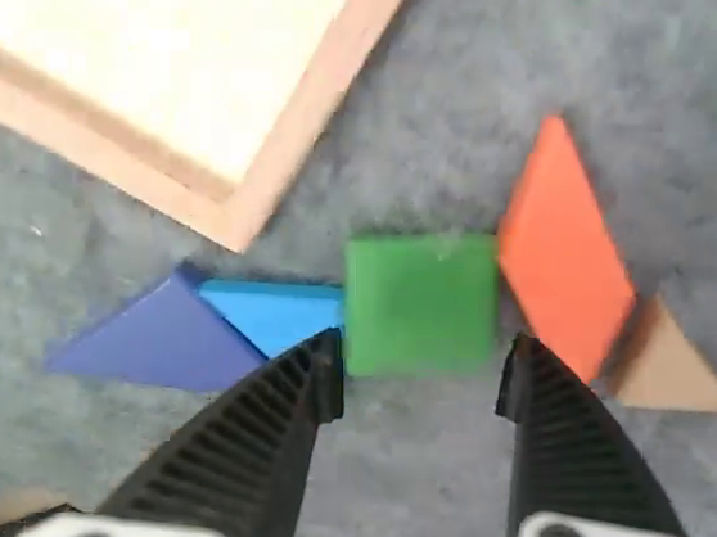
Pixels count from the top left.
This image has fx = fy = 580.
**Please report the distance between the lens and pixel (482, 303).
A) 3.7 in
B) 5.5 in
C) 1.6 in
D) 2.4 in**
B

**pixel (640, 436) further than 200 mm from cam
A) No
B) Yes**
A

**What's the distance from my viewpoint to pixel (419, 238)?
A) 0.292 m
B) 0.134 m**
B

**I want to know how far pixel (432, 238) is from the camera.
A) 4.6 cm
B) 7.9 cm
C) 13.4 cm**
C

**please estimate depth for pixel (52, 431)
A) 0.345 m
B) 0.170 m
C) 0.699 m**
B

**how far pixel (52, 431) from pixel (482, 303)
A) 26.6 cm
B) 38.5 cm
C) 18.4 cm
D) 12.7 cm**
D

